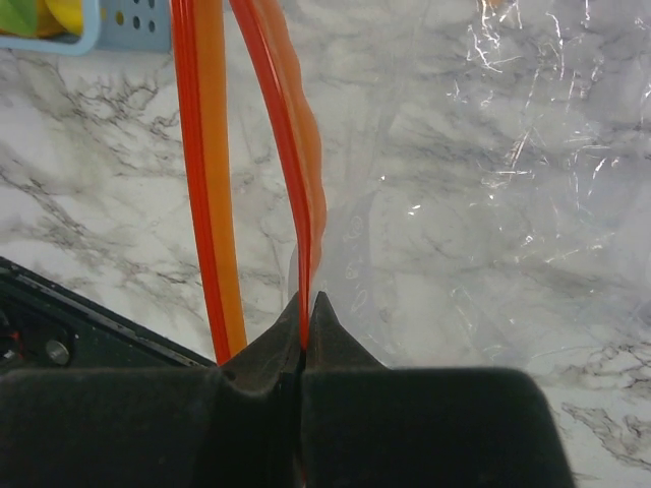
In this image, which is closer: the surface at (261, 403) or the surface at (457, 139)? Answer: the surface at (261, 403)
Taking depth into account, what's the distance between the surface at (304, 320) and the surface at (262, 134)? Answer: 0.211 m
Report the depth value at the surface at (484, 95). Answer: 0.244 m
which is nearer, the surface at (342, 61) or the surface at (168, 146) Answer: the surface at (342, 61)
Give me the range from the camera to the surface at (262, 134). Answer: 0.292 m
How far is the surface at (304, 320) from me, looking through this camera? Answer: 0.112 m
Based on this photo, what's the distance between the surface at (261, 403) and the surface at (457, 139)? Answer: 0.245 m
